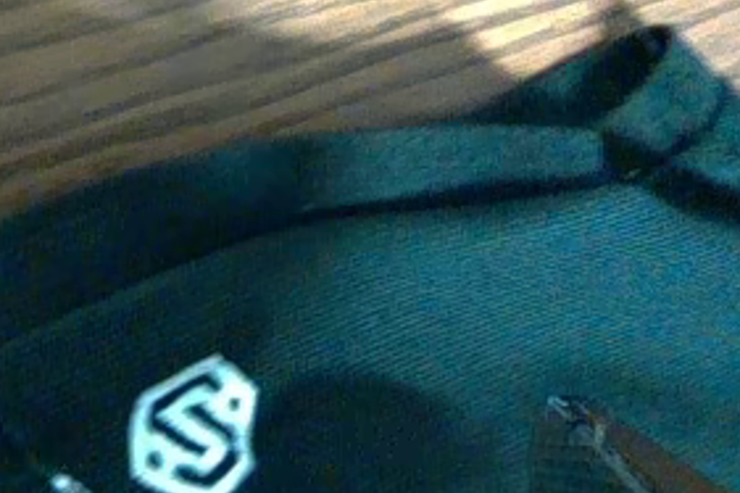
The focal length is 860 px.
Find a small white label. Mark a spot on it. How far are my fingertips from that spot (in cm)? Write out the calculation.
Where the fingertips would meet: at (248, 441), depth ~ 9.5 cm
Small white label: at (193, 412), depth ~ 11.6 cm
Ahead = object depth - fingertip depth = 11.6 - 9.5 = 2.1 cm
Right of the fingertips ~ -0.8 cm
Down from the fingertips ~ 0.3 cm
Distance = sqrt(ahead**2 + right**2 + down**2) = sqrt(2.1**2 + (-0.8)**2 + 0.3**2) = 2.3 cm
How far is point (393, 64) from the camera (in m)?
0.153
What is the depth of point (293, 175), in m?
0.130
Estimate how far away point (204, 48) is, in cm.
13.7
